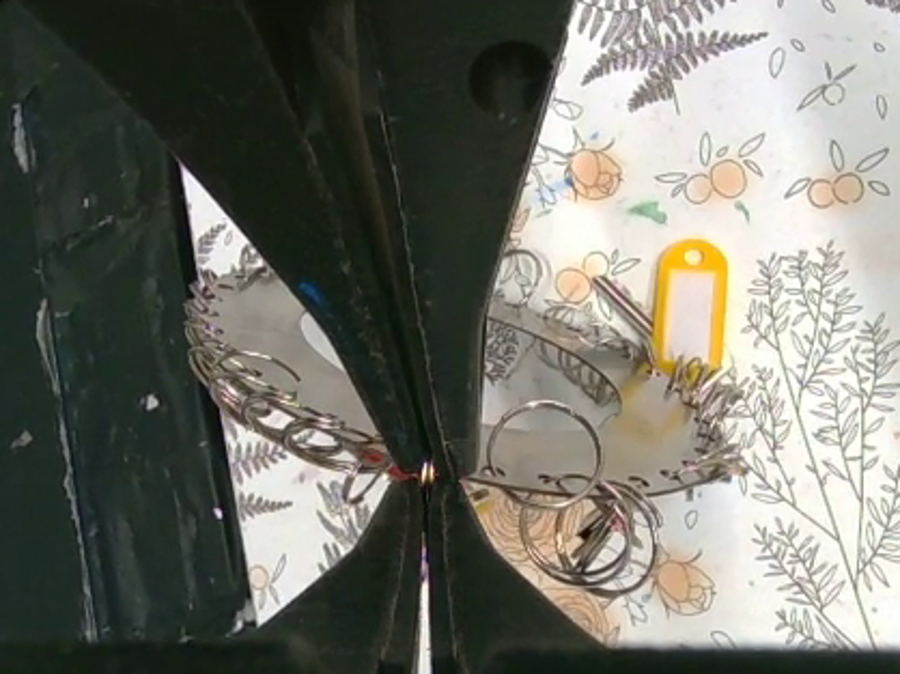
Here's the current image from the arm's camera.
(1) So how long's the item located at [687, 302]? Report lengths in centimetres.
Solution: 4.0
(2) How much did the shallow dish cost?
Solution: Can't tell from a photo.
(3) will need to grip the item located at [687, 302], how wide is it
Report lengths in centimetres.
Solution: 2.3
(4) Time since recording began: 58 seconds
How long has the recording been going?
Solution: 58 seconds
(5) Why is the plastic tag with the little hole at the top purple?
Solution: It isn't purple; it's yellow.
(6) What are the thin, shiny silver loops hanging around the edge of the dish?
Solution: They are metal rings, like the ones used for keys.
